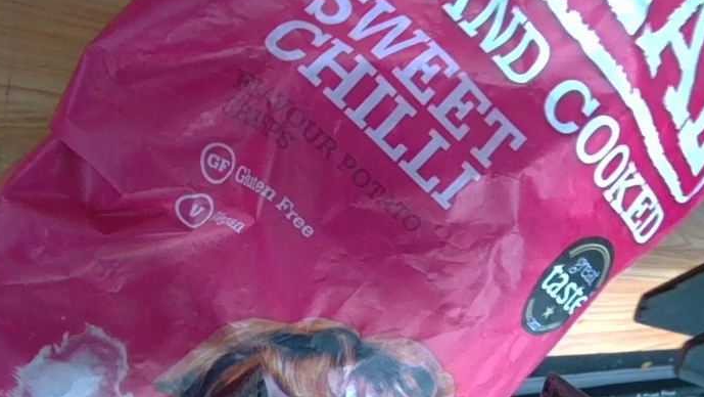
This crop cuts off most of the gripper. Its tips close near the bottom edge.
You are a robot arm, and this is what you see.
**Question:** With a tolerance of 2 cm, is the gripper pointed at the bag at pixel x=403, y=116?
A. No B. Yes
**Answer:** A

